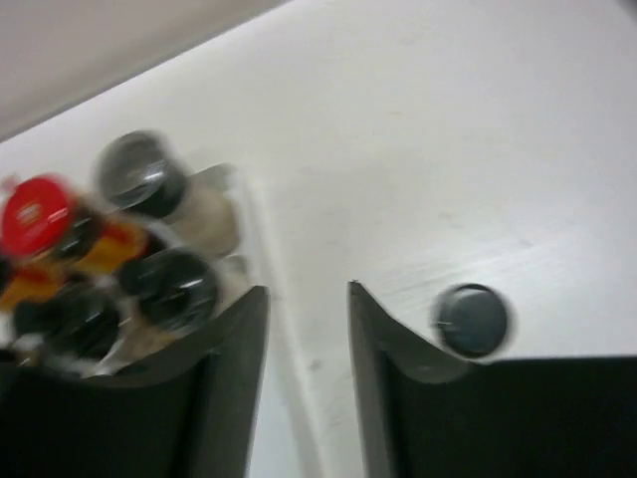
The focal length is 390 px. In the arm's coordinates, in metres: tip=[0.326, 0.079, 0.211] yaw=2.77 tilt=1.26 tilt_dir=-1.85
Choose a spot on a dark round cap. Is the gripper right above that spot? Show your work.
Dark round cap: pixel (473, 318)
Spot straight below the gripper: (385, 348)
Offset right in the image: about 0.064 m
Offset up in the image: about 0.001 m
Image right, in the arm's axes = (cos(yaw), sin(yaw)) = (cos(2.77), sin(2.77)) = (-0.932, 0.363)
Image up, in the arm's axes = (-sin(yaw), cos(yaw)) = (-0.363, -0.932)
Move = offset right * image right + offset up * image up = 0.064 * (-0.932, 0.363) + 0.001 * (-0.363, -0.932) = (-0.060, 0.022) m
Goal = tip + move = (0.326, 0.079) + (-0.060, 0.022) = (0.266, 0.101) m
Distance to move = sqrt((-0.060)^2 + 0.022^2) = 0.064 m
Lined up (within 0.02 m)? 0.064 >= 0.02, so no
